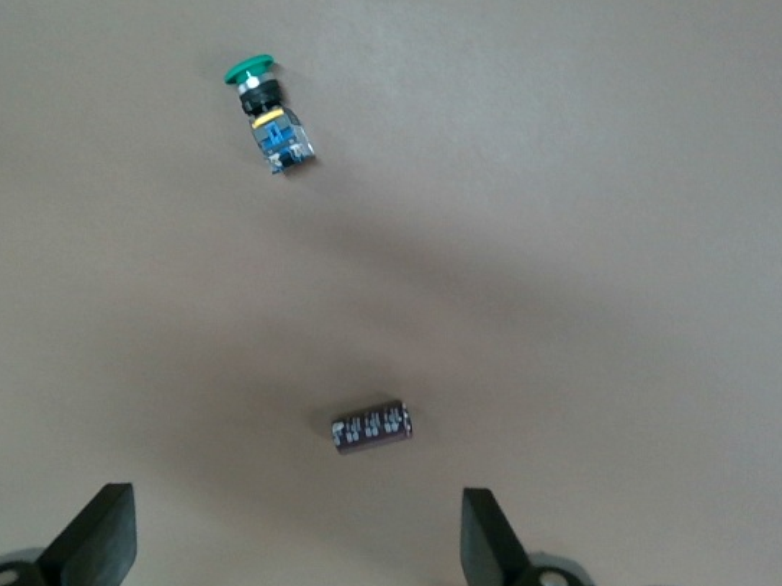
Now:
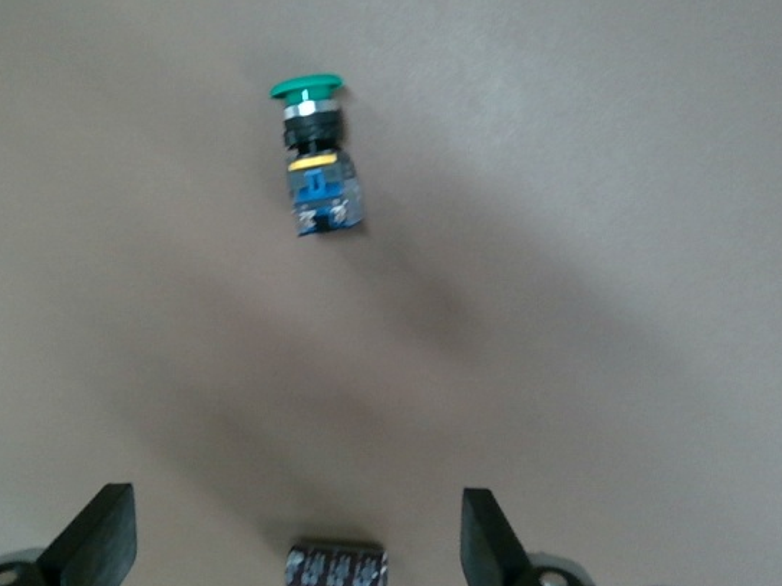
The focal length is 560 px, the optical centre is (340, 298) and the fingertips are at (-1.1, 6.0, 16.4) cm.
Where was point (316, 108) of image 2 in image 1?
[259, 81]
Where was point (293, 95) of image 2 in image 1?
[240, 76]
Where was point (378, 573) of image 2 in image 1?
[402, 417]
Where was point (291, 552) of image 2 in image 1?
[333, 424]
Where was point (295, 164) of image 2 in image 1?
[256, 123]
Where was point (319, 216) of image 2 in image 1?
[283, 154]
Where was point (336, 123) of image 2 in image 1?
[276, 88]
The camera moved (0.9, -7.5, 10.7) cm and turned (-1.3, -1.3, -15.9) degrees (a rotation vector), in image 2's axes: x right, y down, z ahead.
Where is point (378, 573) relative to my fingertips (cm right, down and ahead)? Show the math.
Match in image 1: (402, 417)
Lens distortion: small
Without the rotation = (402, 417) rotated by (1.3, 1.3, 15.9) degrees = (381, 418)
Parallax in y = 418 - 573 = -155 px
Pixels from centre = 418 - 298 = 120 px
Depth = (focal length * move down - pixels from centre * move ahead) / parallax = (560 * (-7.5) - 120 * 10.7) / (-155) = (-4200 - 1284) / (-155) = -5484 / (-155) = 35.4 cm
Right of the camera ~ 2.4 cm
Down from the camera ~ 17.6 cm
Offset = (right, down, depth) - fingertips = (2.4, 17.6, 35.4) - (-1.1, 6.0, 16.4) = (3.5, 11.6, 19.0) cm
Would closing now pinch that exact spot? no
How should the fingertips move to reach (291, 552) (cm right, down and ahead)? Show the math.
Match in image 1: (333, 424)
Lens distortion: small
Without the rotation = (333, 424) rotated by (1.3, 1.3, 15.9) degrees = (313, 406)
Parallax in y = 406 - 552 = -146 px
Pixels from centre = 406 - 298 = 108 px
Depth = (focal length * move down - pixels from centre * move ahead) / parallax = (560 * (-7.5) - 108 * 10.7) / (-146) = (-4200 - 1155.6) / (-146) = -5355.6 / (-146) = 36.7 cm
Right of the camera ~ -3.2 cm
Down from the camera ~ 16.8 cm
Offset = (right, down, depth) - fingertips = (-3.2, 16.8, 36.7) - (-1.1, 6.0, 16.4) = (-2.1, 10.8, 20.3) cm
Would closing now pinch that exact spot? no
